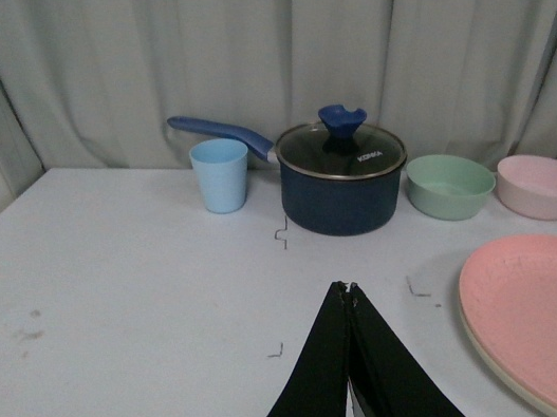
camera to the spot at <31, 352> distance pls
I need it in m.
0.403m.
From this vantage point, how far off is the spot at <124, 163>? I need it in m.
0.681m.
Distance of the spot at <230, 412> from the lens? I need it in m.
0.344m.
